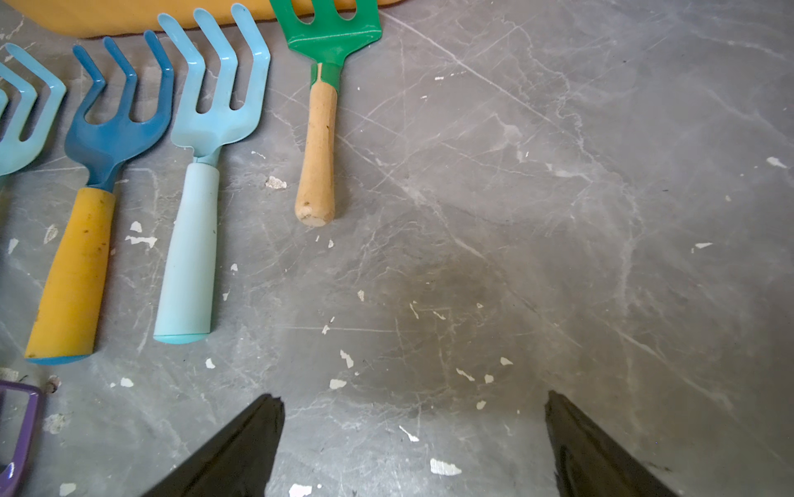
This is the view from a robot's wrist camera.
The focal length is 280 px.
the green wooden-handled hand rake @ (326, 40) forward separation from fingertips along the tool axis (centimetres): 19.3
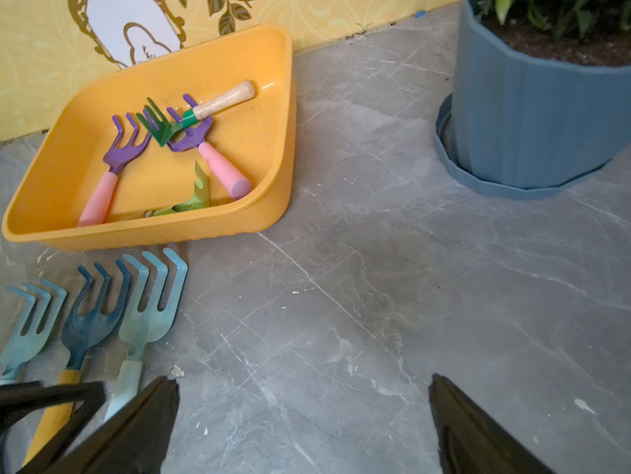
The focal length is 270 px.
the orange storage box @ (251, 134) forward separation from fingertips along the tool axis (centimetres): 31.7
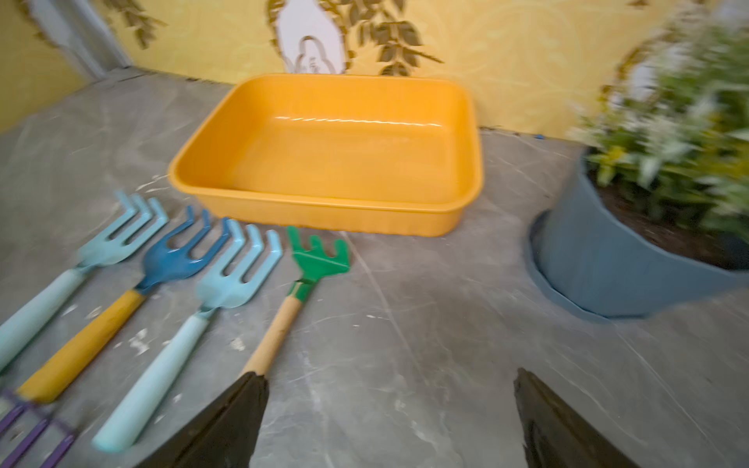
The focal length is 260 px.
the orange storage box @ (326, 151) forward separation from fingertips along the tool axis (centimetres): 37.7
